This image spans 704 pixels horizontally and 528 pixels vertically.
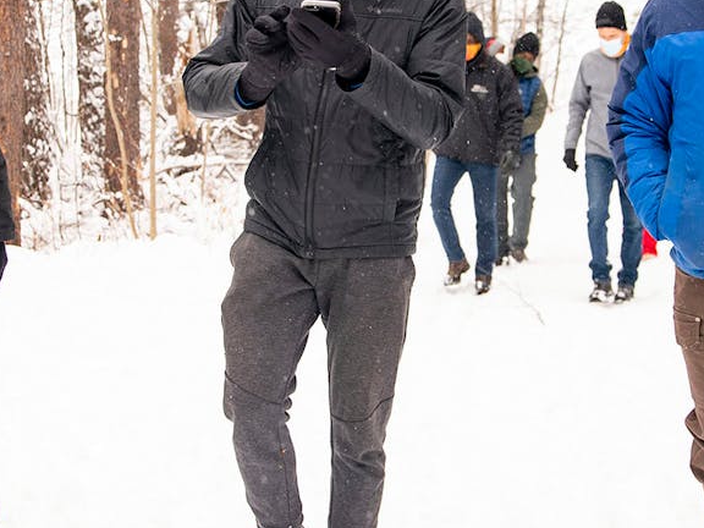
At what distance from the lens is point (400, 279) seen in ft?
9.06

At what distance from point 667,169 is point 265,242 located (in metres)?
1.19

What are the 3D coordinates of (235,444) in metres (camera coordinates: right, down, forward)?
(-0.35, 0.53, 2.81)

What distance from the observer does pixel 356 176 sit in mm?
2659

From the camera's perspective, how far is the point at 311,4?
2290 mm

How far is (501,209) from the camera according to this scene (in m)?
8.84

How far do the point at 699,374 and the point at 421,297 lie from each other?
4.92 metres

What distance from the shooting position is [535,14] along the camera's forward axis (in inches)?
1180

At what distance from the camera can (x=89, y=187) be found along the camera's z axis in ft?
43.7

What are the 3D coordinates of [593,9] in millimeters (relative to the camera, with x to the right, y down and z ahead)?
(9901, -10574, 39165)

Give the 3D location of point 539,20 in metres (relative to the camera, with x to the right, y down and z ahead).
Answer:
(5.33, -7.02, 27.08)

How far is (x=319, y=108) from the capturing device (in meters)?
2.65

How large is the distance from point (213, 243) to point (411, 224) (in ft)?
20.8

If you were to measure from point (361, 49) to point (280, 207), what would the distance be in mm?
597

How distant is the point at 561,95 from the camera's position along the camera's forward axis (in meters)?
33.9

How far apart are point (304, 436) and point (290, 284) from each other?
2.09 metres

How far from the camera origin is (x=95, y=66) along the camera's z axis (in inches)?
520
